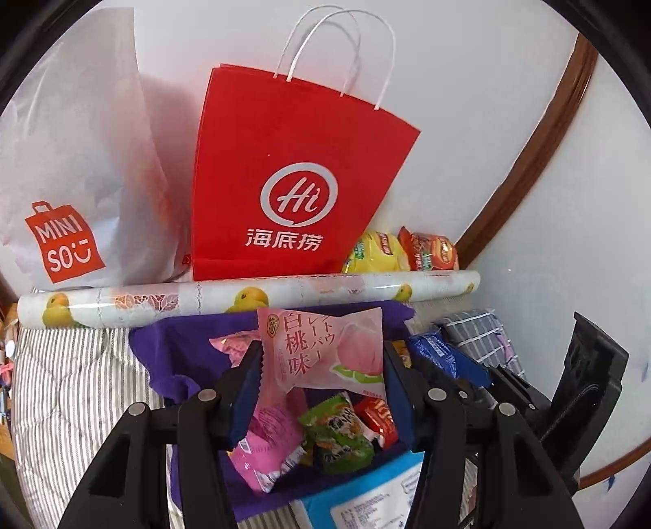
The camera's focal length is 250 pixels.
The camera sees the spot at pixel 361,229 at a depth of 34 cm.
In terms of distance to the camera, between the spot at pixel 274,162 and the spot at pixel 482,312 the larger belongs to the spot at pixel 482,312.
A straight line from the spot at pixel 339,334 to the spot at pixel 438,87 would be 42 cm long.
From where the picture was taken, the spot at pixel 500,145 is about 41 cm away.
The picture puts the spot at pixel 438,87 at a depth of 28 cm.
The direct distance between the spot at pixel 482,312 and the spot at pixel 274,162 works out to 52 cm.
The picture puts the spot at pixel 339,334 at a depth of 11 cm.
